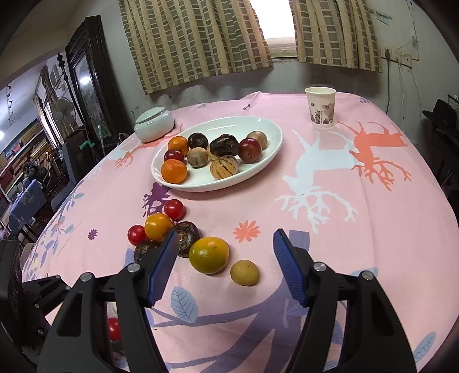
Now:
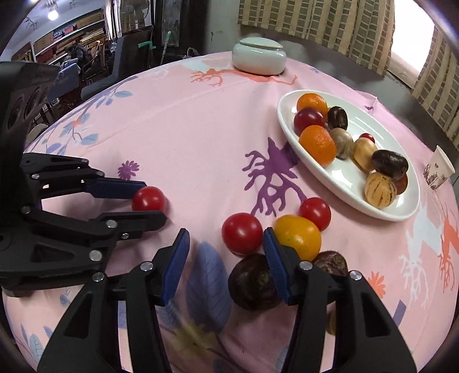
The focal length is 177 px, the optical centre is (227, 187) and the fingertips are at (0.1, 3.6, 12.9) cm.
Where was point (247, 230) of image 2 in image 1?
[136, 232]
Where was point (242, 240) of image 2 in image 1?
[134, 237]
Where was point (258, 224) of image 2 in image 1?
[142, 228]
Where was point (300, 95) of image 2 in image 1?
[168, 143]
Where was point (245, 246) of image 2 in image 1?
[136, 239]
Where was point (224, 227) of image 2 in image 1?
[128, 235]
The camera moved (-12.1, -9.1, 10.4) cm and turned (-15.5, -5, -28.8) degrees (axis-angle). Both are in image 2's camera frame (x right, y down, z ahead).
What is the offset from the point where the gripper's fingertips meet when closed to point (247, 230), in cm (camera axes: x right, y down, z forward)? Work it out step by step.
Match in image 1: (136, 232)
Lens distortion: too large to triangulate
Depth by eye ≈ 11.9 cm
Right of the camera = (x - centre x) · depth / focal length = (247 - 227) · 11.9 / 177 = 1.3 cm
Down from the camera = (y - centre y) · depth / focal length = (230 - 187) · 11.9 / 177 = 2.9 cm
Offset = (right, down, depth) - fingertips = (1.3, 2.9, 11.9) - (0.1, 3.6, 12.9) = (1.2, -0.7, -1.0) cm
Between the fingers? yes
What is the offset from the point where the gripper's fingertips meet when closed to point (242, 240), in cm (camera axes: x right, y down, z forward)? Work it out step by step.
Match in image 1: (134, 237)
Lens distortion: large, but it mostly cancels out here
Corrected for the turn = (134, 237) rotated by (15.5, 5, 28.8) degrees = (152, 144)
Parallax in y = 144 - 240 = -96 px
Pixels from centre = 144 - 187 = -43 px
Depth = (focal length · move down - pixels from centre · move ahead) / parallax = (177 · (-9.1) - (-43) · 10.4) / (-96) = (-1610.7 - (-447.2)) / (-96) = -1163.5 / (-96) = 12.1 cm
Right of the camera ≈ 1.1 cm
Down from the camera ≈ 3.8 cm
Offset = (right, down, depth) - fingertips = (1.1, 3.8, 12.1) - (0.1, 3.6, 12.9) = (1.0, 0.2, -0.8) cm
Between the fingers? yes
